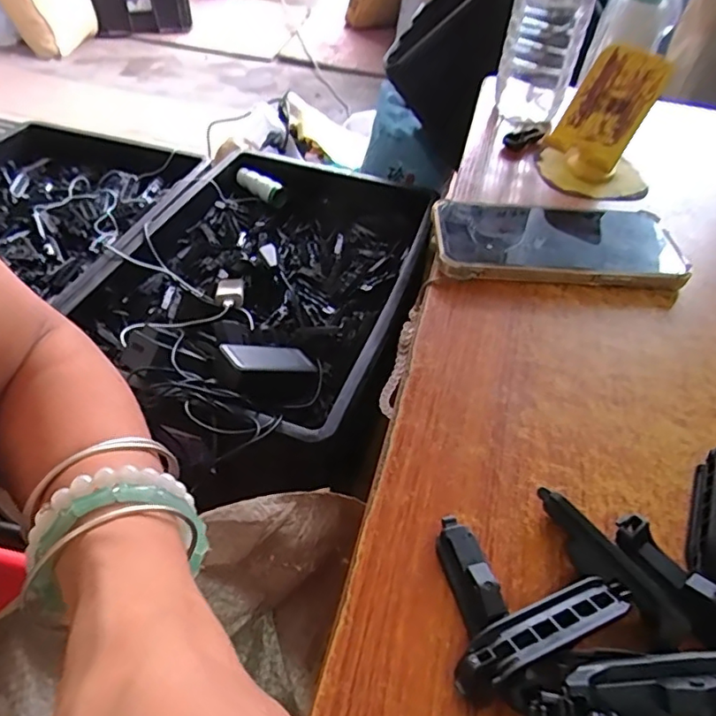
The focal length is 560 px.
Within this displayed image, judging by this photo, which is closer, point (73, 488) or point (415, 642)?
point (73, 488)

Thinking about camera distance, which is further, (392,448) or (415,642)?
(392,448)

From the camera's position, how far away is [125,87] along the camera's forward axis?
2.073 metres

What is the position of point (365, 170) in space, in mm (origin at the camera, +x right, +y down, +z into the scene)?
(15, -373, 1113)

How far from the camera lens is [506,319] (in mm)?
352

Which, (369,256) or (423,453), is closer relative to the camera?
(423,453)

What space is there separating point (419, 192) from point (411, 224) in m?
0.064

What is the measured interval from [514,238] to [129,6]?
2.419 meters

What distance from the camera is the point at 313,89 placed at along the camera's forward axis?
213.1 centimetres

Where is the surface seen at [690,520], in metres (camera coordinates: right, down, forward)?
(0.155, 0.076, 0.262)

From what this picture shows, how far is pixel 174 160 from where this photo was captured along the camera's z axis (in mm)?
1045

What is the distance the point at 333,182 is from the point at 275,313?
32.6cm

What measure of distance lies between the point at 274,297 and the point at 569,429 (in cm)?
64.1

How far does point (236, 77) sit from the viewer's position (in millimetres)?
2188

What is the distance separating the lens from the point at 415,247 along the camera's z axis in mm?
881

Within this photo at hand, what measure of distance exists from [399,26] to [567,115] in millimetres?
2231

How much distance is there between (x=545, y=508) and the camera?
0.827ft

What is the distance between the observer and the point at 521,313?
357 millimetres

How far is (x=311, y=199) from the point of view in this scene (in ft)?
3.393

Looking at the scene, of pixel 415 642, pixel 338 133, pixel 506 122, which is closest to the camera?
pixel 415 642

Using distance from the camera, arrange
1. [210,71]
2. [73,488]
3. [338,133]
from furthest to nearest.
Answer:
1. [210,71]
2. [338,133]
3. [73,488]

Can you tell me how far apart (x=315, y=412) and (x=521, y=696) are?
536 mm

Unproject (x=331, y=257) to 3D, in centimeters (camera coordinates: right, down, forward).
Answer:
(-4.4, -16.9, 94.2)
